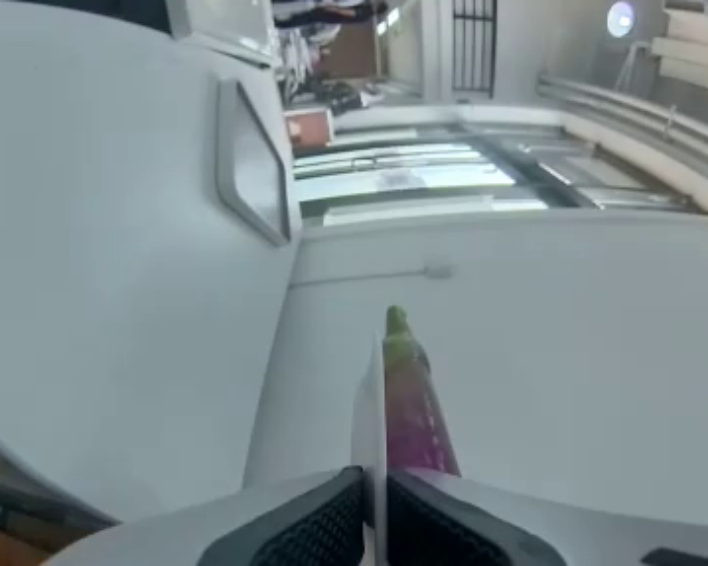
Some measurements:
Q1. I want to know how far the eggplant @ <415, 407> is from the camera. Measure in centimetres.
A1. 12.1 cm.

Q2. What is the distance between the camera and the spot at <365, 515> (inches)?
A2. 3.5 in.

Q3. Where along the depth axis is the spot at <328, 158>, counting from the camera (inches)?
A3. 124.5 in.

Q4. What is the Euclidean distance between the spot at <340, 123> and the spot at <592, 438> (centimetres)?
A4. 439.0 cm.

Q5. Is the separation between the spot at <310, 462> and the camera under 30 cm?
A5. No.

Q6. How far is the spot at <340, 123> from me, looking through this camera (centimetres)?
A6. 398.9 cm.

